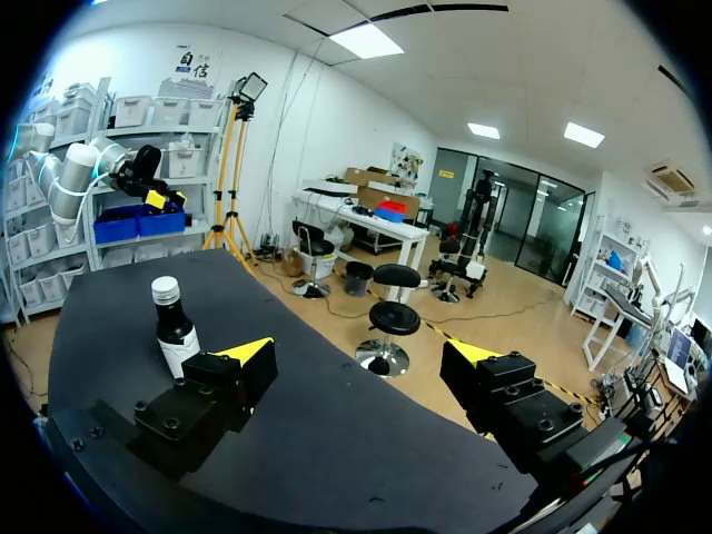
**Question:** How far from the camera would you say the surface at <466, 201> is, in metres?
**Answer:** Roughly 2.601 m

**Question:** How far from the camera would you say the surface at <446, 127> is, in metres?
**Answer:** Roughly 3.695 m

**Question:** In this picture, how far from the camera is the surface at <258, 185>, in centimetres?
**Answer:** Roughly 222.3 cm

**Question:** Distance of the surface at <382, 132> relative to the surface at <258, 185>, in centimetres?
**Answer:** Roughly 214.1 cm

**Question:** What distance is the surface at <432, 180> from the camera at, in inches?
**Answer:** Roughly 197.3 in

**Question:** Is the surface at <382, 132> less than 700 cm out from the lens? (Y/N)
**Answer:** Y

